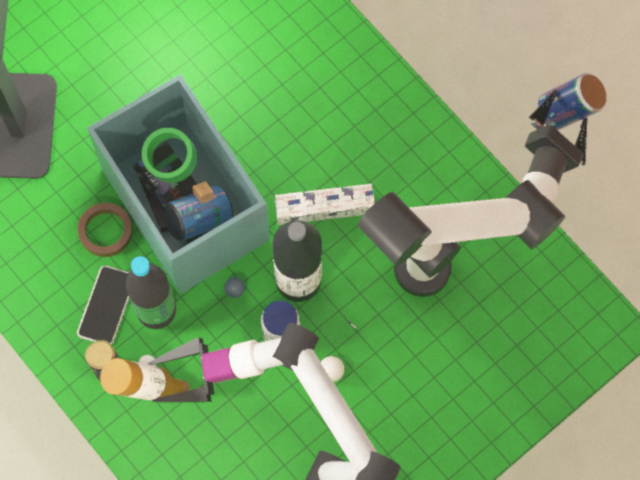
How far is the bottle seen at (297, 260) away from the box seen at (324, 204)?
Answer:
0.9 ft
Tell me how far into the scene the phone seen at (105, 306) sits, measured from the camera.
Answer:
9.9 ft
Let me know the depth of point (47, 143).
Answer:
10.2 ft
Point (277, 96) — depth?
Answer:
10.3 ft
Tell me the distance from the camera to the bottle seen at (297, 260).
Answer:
9.1 ft
